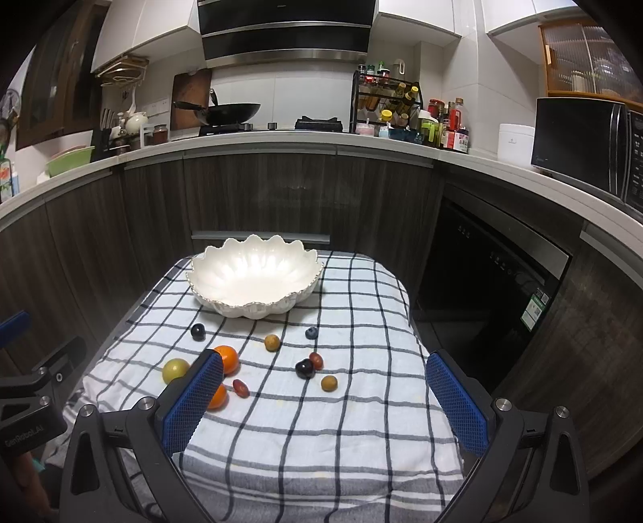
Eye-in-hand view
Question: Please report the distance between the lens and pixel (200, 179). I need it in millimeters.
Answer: 813 millimeters

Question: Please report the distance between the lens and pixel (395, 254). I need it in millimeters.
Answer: 975 millimeters

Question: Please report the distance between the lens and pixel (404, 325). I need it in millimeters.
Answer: 448 millimeters

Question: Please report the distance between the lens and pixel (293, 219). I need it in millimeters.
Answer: 908 millimeters

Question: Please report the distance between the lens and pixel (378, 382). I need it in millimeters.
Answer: 336 millimeters

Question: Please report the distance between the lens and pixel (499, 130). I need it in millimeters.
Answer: 654 millimeters

